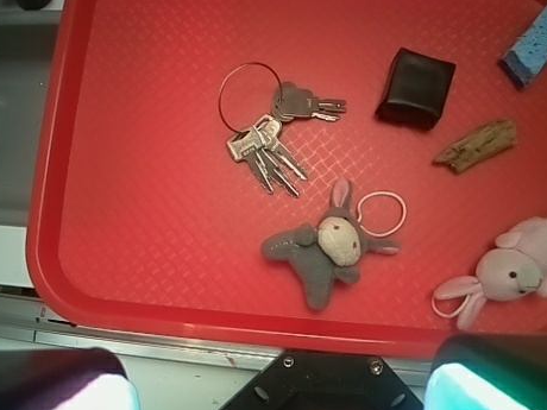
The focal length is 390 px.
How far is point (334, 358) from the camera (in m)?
0.264
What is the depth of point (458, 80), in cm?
29.6
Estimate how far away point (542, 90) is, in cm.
29.5
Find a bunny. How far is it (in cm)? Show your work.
Pixel: (532, 252)
Edges: (499, 235), (523, 296)
Size in the image = sqrt((523 - 499)^2 + (296 - 235)^2) = 66 px
Physical size: about 4.3 cm
Depth = focal length * physical size / size in the image = 390 * 4.3 / 66 = 25.4 cm
